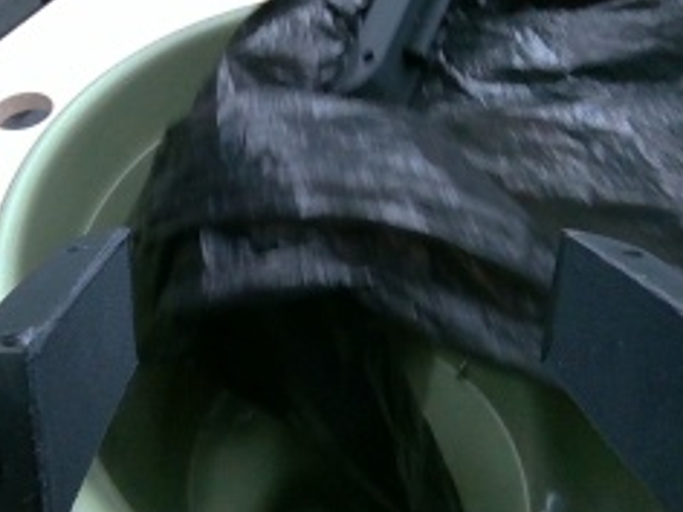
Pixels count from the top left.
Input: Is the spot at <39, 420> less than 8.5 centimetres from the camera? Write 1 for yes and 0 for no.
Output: 1
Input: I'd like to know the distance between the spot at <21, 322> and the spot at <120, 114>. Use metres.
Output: Approximately 0.140 metres.
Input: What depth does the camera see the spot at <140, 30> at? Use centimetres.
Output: It's about 55.6 centimetres away.
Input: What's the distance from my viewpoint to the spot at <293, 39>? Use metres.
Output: About 0.156 metres from the camera.
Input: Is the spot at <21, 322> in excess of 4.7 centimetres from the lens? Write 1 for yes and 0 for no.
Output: 1
